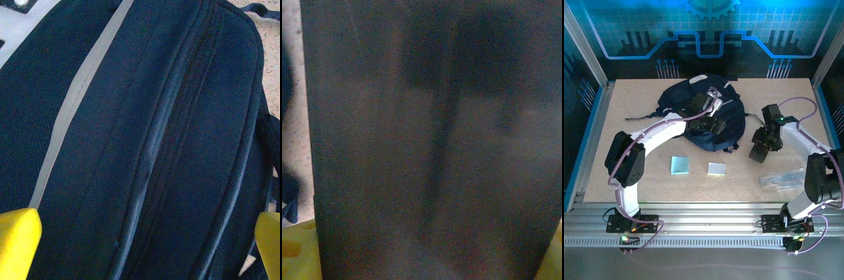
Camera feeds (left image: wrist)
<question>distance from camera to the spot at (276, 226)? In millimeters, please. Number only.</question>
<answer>78</answer>
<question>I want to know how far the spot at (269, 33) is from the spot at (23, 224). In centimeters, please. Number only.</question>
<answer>30.2</answer>
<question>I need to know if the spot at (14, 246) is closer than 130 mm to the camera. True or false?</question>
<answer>true</answer>
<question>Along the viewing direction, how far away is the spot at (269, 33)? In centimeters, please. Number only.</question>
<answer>25.7</answer>
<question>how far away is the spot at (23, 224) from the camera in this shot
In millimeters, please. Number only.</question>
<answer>82</answer>
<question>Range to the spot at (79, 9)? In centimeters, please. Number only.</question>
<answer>17.4</answer>
